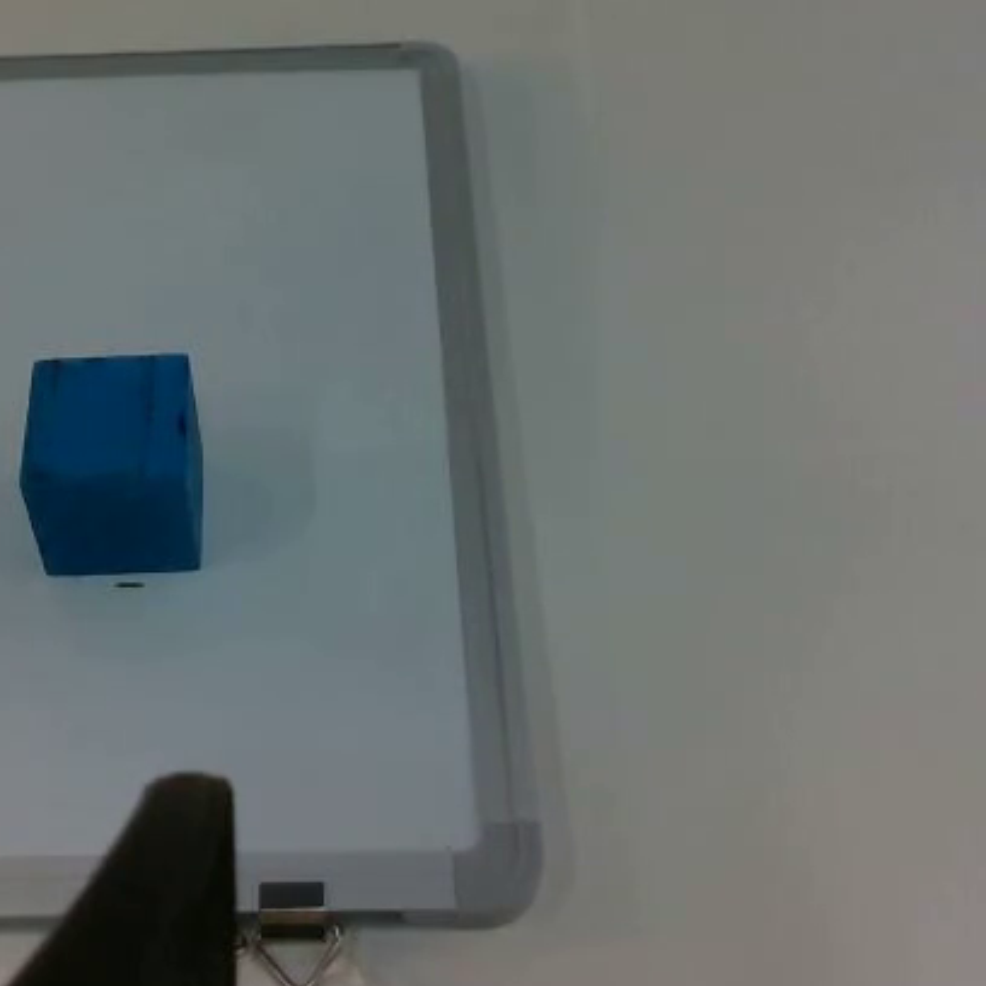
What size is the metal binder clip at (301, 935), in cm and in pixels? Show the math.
True size ≈ 2.5 cm
Endpoints: (260, 894), (330, 964)
Size in the image = √((330 - 260)² + (964 - 894)²) = 99 px
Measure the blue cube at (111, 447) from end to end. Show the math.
True size ≈ 6.7 cm
Endpoints: (111, 358), (111, 573)
Size in the image = 573 - 358 = 215 px
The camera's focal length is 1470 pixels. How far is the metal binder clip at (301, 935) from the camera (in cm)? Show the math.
Distance from the camera = focal length × true size / size in the image = 1470 × 2.5 / 99 = 37.1 cm
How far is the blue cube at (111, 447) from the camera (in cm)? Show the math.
Distance from the camera = focal length × true size / size in the image = 1470 × 6.7 / 215 = 45.8 cm
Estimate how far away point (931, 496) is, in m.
0.471
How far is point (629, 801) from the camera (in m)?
0.410
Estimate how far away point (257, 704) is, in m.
0.431
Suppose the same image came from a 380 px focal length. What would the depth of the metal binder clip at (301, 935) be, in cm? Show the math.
Distance from the camera = focal length × true size / size in the image = 380 × 2.5 / 99 = 9.6 cm
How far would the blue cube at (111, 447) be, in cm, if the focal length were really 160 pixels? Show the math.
Distance from the camera = focal length × true size / size in the image = 160 × 6.7 / 215 = 5.0 cm
